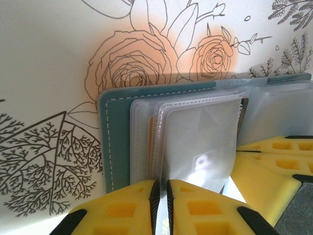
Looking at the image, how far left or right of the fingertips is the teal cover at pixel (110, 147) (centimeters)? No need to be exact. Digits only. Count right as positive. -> -2
